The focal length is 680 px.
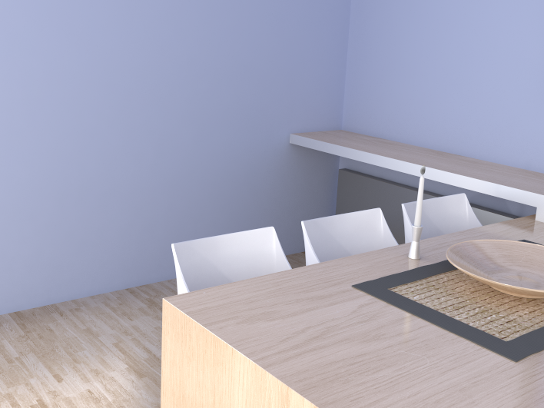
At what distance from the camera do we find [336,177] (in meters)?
4.79

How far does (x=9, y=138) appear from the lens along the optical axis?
10.9 feet

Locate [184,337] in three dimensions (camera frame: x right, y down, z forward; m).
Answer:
(-0.25, 0.38, 1.97)

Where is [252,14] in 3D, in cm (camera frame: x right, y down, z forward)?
(-12, -113, 403)

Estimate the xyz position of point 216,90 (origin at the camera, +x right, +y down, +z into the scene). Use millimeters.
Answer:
(-330, -673, 4000)

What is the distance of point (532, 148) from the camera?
3596mm

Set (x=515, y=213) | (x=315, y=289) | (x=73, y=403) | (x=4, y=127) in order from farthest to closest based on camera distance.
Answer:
1. (x=515, y=213)
2. (x=4, y=127)
3. (x=73, y=403)
4. (x=315, y=289)

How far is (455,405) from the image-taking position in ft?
5.11

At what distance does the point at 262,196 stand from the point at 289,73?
0.81 metres

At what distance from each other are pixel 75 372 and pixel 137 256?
1.04 metres

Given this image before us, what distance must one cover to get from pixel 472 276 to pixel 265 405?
0.84 meters

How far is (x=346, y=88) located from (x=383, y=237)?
1954 mm

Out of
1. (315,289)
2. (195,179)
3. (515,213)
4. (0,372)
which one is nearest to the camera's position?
(315,289)

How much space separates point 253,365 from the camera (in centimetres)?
169

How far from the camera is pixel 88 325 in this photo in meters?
3.46

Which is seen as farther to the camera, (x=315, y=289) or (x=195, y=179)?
(x=195, y=179)

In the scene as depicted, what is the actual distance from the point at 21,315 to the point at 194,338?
1.95 metres

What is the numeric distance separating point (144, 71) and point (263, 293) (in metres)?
1.97

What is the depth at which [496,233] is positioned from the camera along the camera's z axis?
290cm

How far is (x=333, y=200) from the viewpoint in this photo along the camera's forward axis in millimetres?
4824

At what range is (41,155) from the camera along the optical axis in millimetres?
3445

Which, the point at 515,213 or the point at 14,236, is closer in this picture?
the point at 14,236
